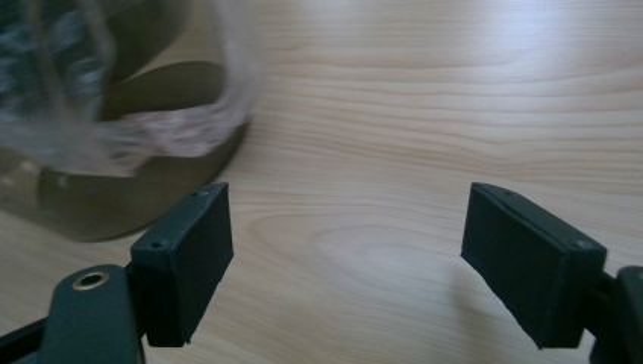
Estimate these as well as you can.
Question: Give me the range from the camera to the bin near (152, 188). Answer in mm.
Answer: That's 172 millimetres.

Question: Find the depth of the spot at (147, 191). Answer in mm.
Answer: Close to 172 millimetres.

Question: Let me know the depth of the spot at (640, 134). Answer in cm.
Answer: About 13.4 centimetres from the camera.

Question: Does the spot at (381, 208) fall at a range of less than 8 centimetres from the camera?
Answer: No

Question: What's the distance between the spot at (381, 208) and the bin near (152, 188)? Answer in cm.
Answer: The distance is about 11.8 centimetres.

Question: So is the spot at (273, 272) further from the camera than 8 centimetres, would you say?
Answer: Yes

